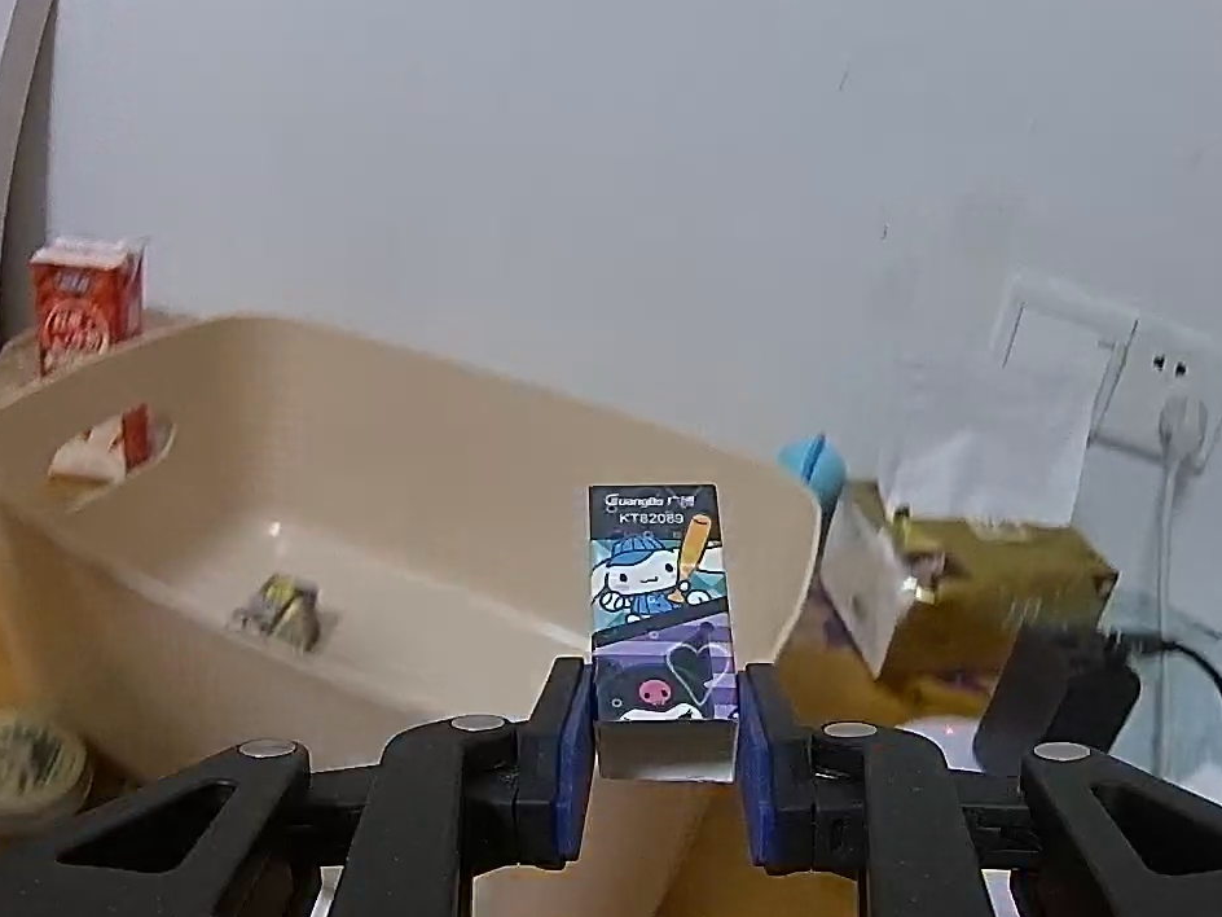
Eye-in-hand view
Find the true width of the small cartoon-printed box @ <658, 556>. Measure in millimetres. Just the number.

20

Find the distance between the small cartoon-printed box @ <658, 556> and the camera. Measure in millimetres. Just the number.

151

